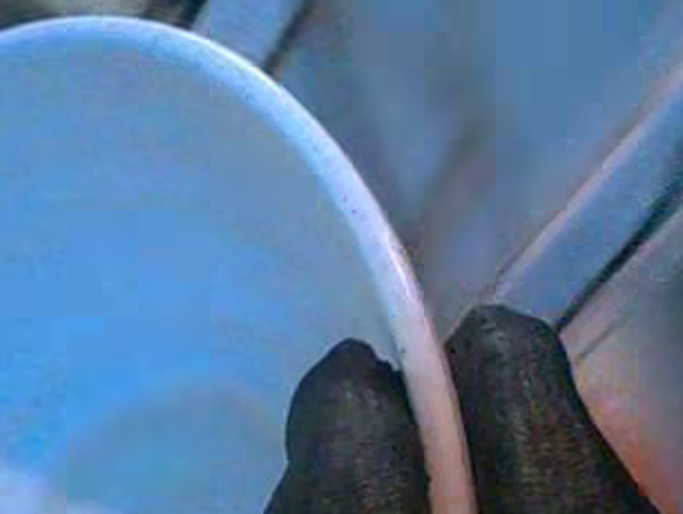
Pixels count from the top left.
Is the distance from the camera to the white bowl near (21, 452) smaller than the distance from the camera to point (594, 74)? Write 1 for yes and 0 for no. 1
Length of the straight line joining point (603, 222) and the white bowl near (21, 452) in cm? 34.1
distance camera point (210, 260)
(Unit: cm) 13.7
So is point (23, 206) further from the camera than 20 cm, would you say? Write 1 for yes and 0 for no. 0
Is point (68, 463) located more distant from the camera compared to point (603, 222)? Write 1 for yes and 0 for no. 0
Figure out whether point (130, 287) or point (675, 27) is nearer the camera. point (130, 287)
